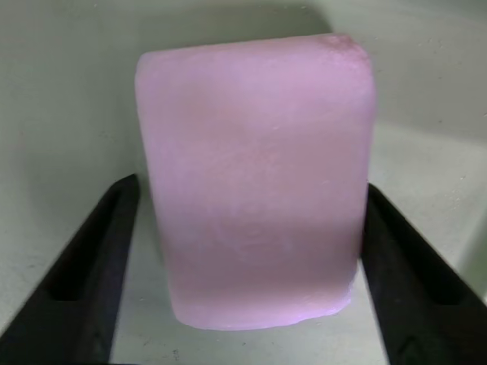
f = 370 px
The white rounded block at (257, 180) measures 2.3 inches across.
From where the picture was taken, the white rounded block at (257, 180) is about 3.7 inches away.
